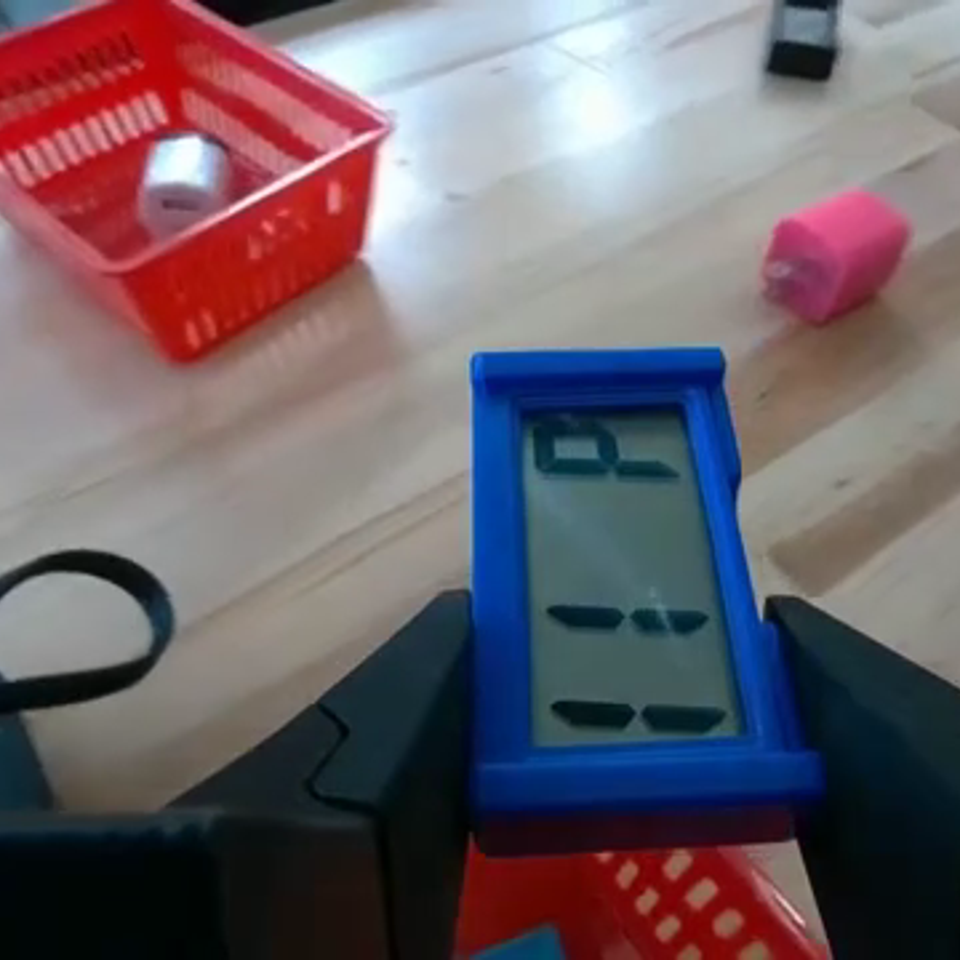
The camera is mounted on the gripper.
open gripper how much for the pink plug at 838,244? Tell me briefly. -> Best guess: 2.0 inches.
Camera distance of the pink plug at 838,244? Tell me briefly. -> Somewhere near 11.9 inches.
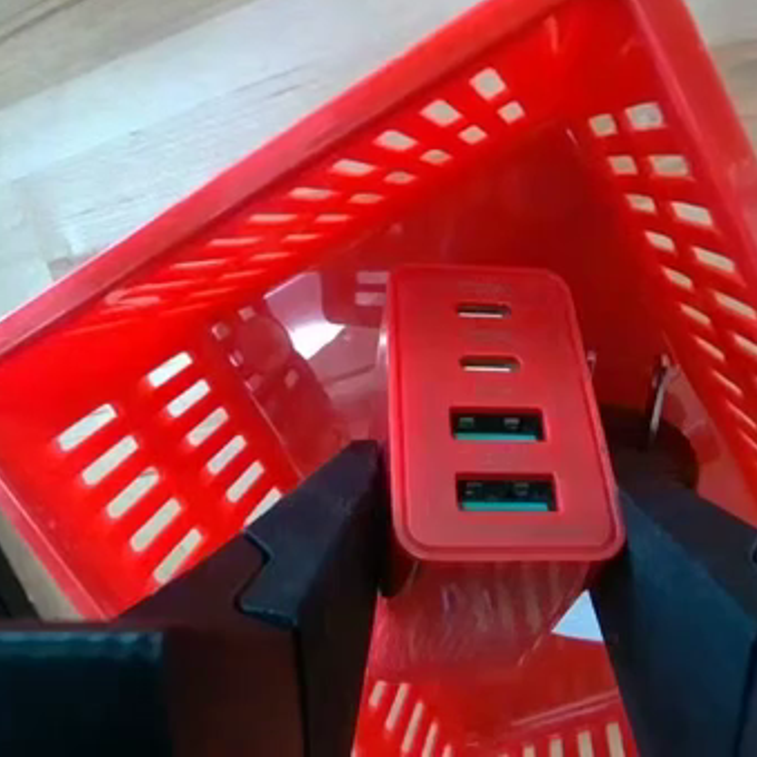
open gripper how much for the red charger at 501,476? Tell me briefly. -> Best guess: 1.1 inches.
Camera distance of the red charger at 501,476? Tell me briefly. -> Somewhere near 3.4 inches.
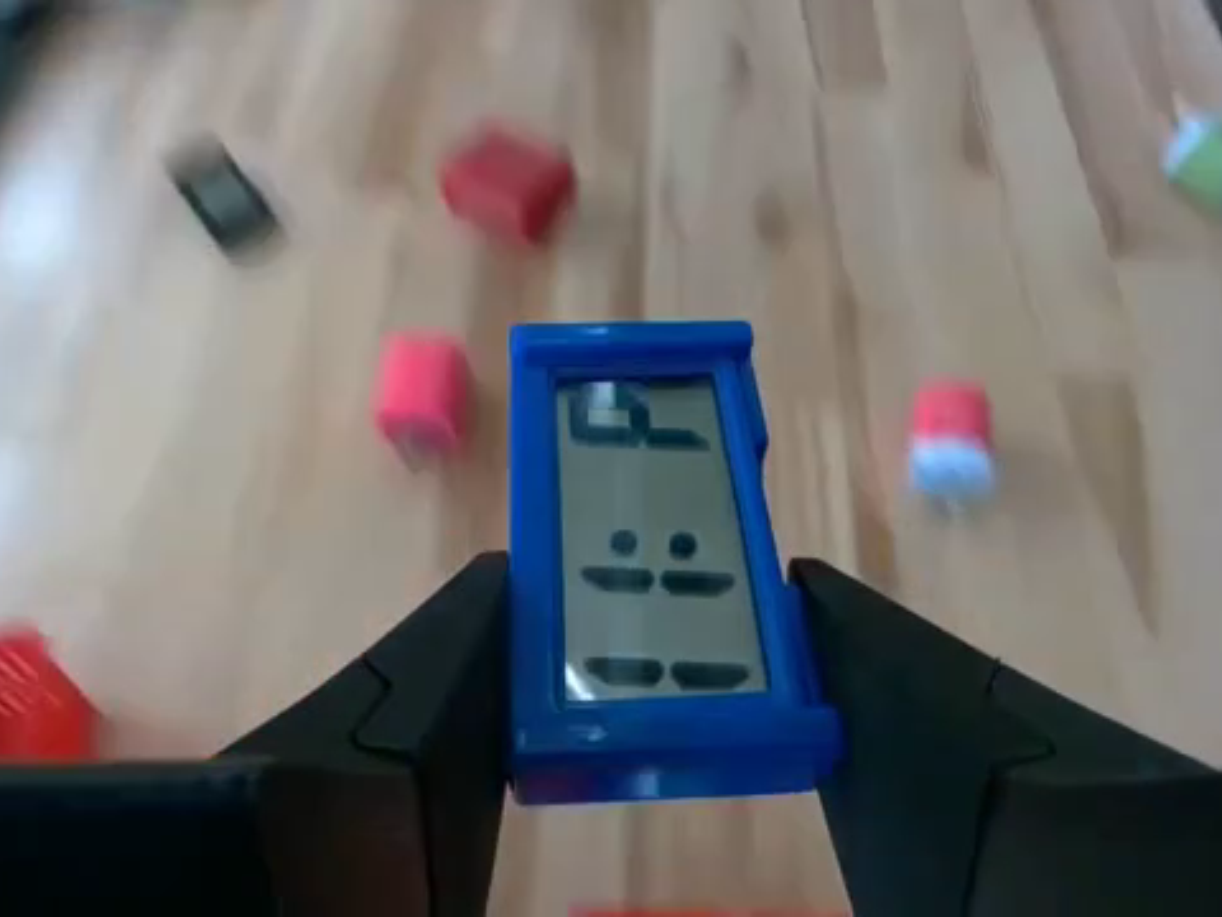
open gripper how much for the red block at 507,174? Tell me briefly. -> Best guess: 2.5 inches.
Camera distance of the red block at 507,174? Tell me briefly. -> Somewhere near 16.4 inches.
